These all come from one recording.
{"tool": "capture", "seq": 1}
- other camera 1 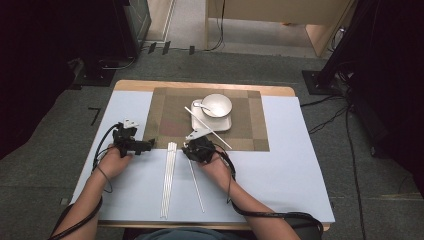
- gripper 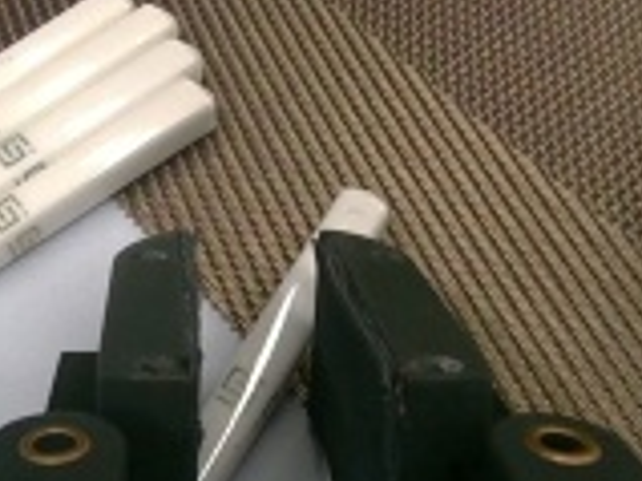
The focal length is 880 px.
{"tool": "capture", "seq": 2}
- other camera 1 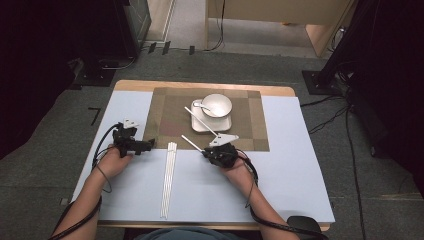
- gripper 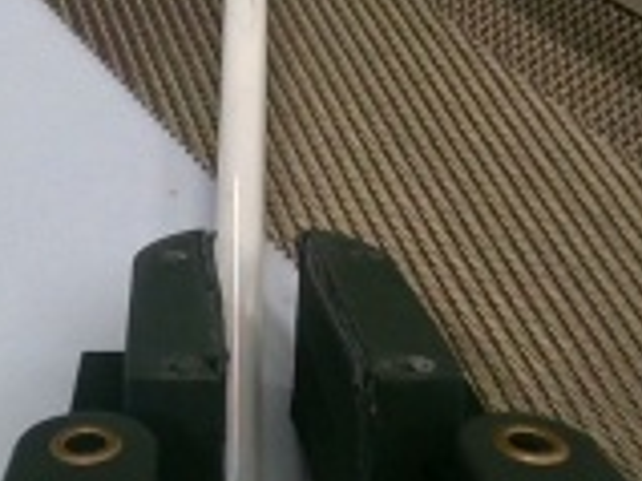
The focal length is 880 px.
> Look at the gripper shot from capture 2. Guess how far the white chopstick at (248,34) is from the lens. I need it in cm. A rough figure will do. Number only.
14
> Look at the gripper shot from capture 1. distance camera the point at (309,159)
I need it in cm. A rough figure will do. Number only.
13
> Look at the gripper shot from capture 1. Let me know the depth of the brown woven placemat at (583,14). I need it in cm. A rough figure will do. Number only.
15
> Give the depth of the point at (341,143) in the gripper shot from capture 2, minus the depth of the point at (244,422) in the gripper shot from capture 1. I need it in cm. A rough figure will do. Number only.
4
